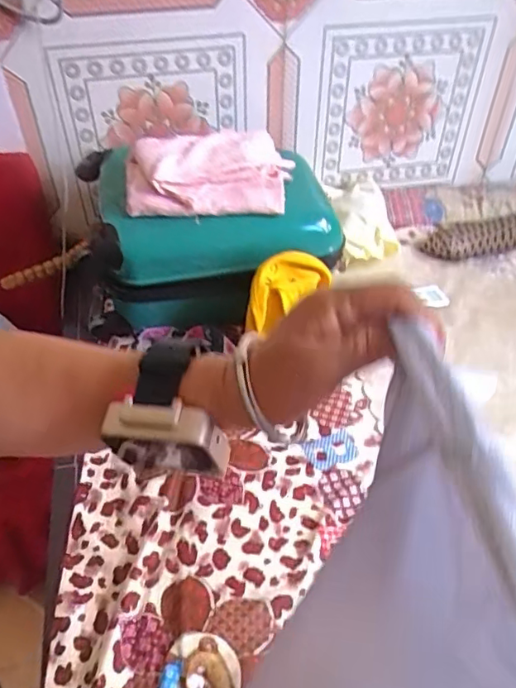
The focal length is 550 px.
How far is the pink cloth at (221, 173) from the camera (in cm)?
88.7
